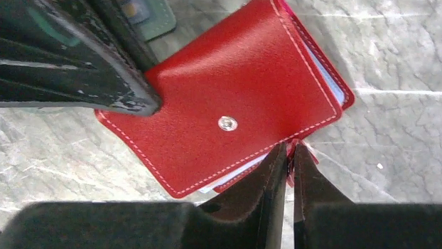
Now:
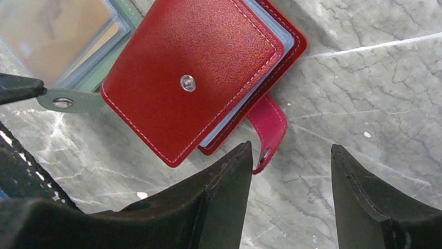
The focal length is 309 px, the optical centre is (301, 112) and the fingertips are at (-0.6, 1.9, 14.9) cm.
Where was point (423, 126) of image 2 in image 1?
[428, 165]
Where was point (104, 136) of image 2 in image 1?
[60, 131]
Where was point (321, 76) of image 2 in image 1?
[355, 108]
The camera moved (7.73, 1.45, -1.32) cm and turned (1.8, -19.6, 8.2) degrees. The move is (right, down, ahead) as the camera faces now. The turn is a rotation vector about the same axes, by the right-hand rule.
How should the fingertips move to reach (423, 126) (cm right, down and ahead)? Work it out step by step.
In image 1: (428, 165)
Lens distortion: small
Corrected for the turn = (428, 165) rotated by (-1.8, 19.6, -8.2) degrees = (589, 157)
Shift in x = 589 - 423 = 166 px
Pixels from centre = 589 - 301 = 288 px
Depth = (focal length · move right - pixels from centre · move ahead) / shift = (309 · 7.73 - 288 · (-1.32)) / 166 = (2388.57 - (-380.16)) / 166 = 2768.73 / 166 = 16.7 cm
Right of the camera = (x - centre x) · depth / focal length = (423 - 301) · 16.7 / 309 = 6.6 cm
Down from the camera = (y - centre y) · depth / focal length = (126 - 112) · 16.7 / 309 = 0.8 cm
From the fingertips = (right, down, depth) - fingertips = (6.6, 0.8, 16.7) - (-0.6, 1.9, 14.9) = (7.2, -1.1, 1.8) cm
Is that point where the fingertips would close? no
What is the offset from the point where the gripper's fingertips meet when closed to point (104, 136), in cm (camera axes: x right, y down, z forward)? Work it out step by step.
In image 1: (60, 131)
Lens distortion: small
Corrected for the turn = (60, 131) rotated by (-1.8, 19.6, -8.2) degrees = (202, 159)
Shift in x = 202 - 104 = 98 px
Pixels from centre = 202 - 301 = -99 px
Depth = (focal length · move right - pixels from centre · move ahead) / shift = (309 · 7.73 - (-99) · (-1.32)) / 98 = (2388.57 - 130.68) / 98 = 2257.89 / 98 = 23.0 cm
Right of the camera ≈ -14.8 cm
Down from the camera ≈ 1.9 cm
From the fingertips = (right, down, depth) - fingertips = (-14.8, 1.9, 23.0) - (-0.6, 1.9, 14.9) = (-14.2, 0.0, 8.1) cm
Is that point where the fingertips would close? no
